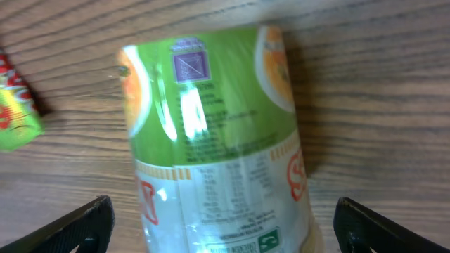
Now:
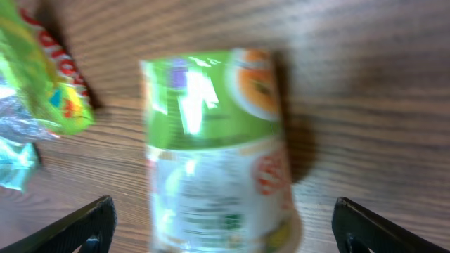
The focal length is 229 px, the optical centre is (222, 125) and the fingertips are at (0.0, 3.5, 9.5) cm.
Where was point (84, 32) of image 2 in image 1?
[19, 18]
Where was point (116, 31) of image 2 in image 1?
[64, 15]
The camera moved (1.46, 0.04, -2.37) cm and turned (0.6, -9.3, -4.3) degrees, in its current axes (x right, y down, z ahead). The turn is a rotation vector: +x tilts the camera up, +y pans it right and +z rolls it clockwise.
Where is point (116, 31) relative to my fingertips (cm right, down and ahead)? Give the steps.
Match in image 1: (64, 15)
Lens distortion: small
Without the rotation = (64, 15) rotated by (-0.6, 9.3, 4.3) degrees = (122, 18)
Disparity in y = 18 - 31 = -13 px
Pixels from centre = 18 - 125 = -107 px
Depth = (focal length * move down - pixels from centre * move ahead) / disparity = (229 * 0.04 - (-107) * (-2.37)) / (-13) = (9.16 - 253.59) / (-13) = -244.43 / (-13) = 18.8 cm
Right of the camera = (x - centre x) * depth / focal length = (116 - 222) * 18.8 / 229 = -8.7 cm
Down from the camera = (y - centre y) * depth / focal length = (31 - 125) * 18.8 / 229 = -7.7 cm
Offset = (right, down, depth) - fingertips = (-8.7, -7.7, 18.8) - (0.0, 3.5, 9.5) = (-8.7, -11.2, 9.3) cm
Between the fingers? no
